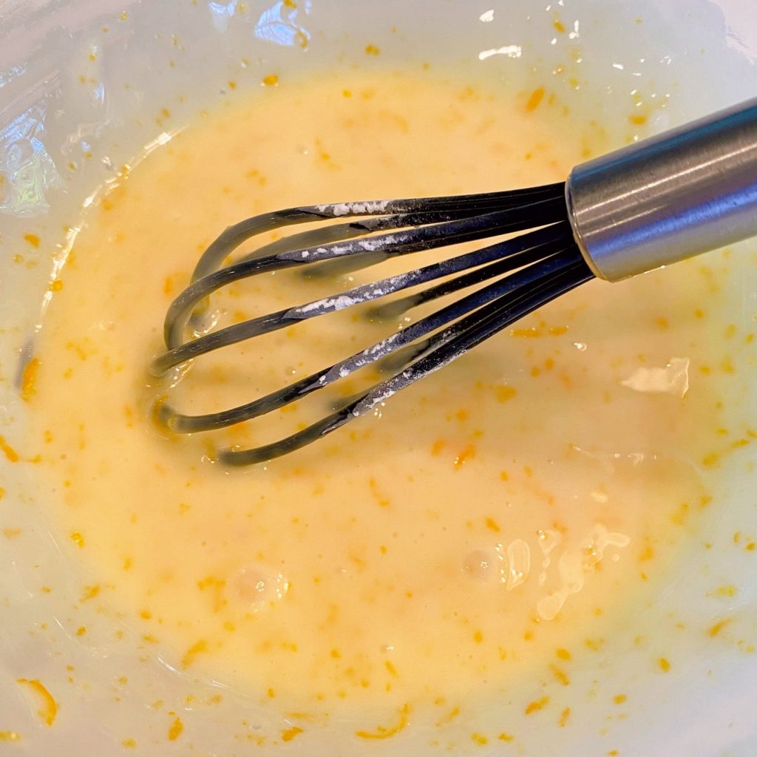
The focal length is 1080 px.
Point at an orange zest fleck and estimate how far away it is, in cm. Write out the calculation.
Position in the image: (387, 730)
Edges: (358, 738), (412, 710)
Apparent size = √((412 − 358)² + (738 − 710)²) = 61 px
True size ≈ 1.5 cm
Depth = focal length × true size / apparent size = 1080 × 1.5 / 61 = 26.6 cm
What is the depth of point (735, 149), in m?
0.201
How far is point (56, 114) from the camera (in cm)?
28.9
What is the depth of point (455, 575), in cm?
28.0
